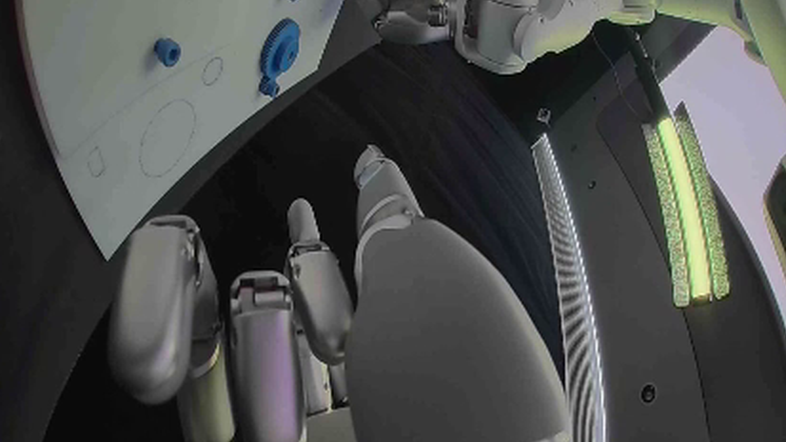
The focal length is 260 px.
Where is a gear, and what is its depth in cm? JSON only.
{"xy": [280, 48], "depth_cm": 23.7}
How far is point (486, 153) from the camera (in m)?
1.591
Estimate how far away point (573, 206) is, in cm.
165.6
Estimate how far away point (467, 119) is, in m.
1.659
